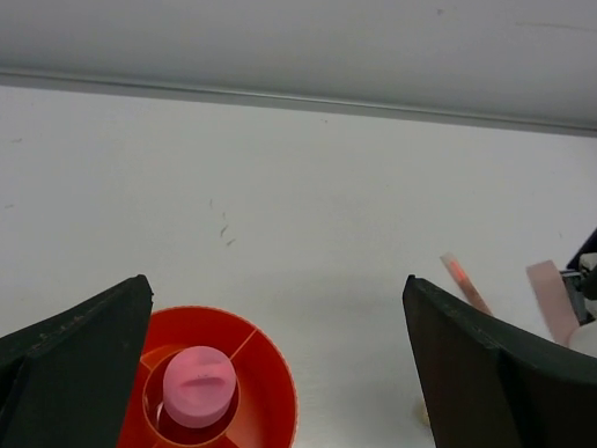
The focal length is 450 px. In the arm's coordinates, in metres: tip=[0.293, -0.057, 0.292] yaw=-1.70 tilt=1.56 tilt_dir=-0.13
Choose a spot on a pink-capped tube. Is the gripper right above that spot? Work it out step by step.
Pink-capped tube: pixel (199, 379)
Where the gripper would land: (219, 440)
Gap right in the picture ≈ -0.019 m
Gap up in the picture ≈ 0.019 m
Picture right, in the arm's axes = (cos(yaw), sin(yaw)) = (cos(-1.70), sin(-1.70)) = (-0.129, -0.992)
Picture up, in the arm's axes = (-sin(yaw), cos(yaw)) = (0.992, -0.129)
Move = gap right · picture right + gap up · picture up = -0.019 · (-0.129, -0.992) + 0.019 · (0.992, -0.129) = (0.021, 0.016) m
Goal = tip + move = (0.293, -0.057) + (0.021, 0.016) = (0.314, -0.041) m
Distance to move = √(0.021² + 0.016²) = 0.026 m
Lined up (within 0.02 m)? 0.026 ≥ 0.02, so no
